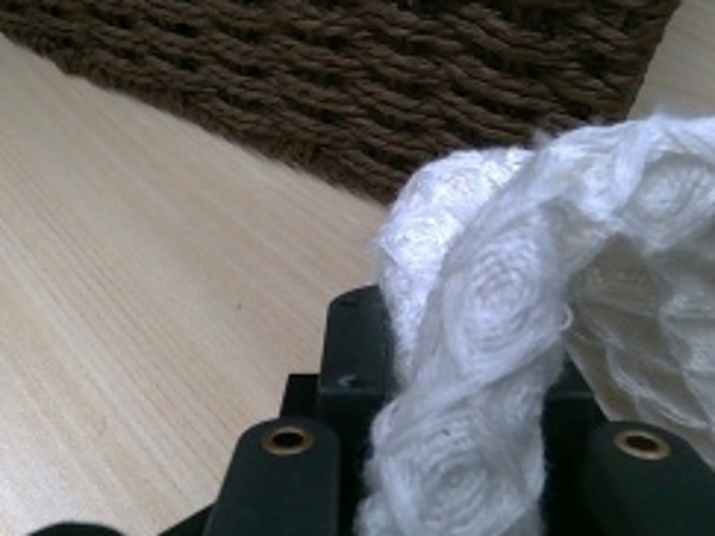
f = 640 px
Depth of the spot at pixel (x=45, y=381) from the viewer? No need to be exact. The depth is 16 centimeters.
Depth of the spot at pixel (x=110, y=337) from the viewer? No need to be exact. The depth is 17 centimeters.
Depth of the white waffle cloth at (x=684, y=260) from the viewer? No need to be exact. The depth is 8 centimeters.
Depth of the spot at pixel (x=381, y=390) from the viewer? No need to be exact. The depth is 8 centimeters.
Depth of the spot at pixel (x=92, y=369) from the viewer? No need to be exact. The depth is 17 centimeters.
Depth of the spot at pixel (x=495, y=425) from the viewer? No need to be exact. The depth is 7 centimeters.
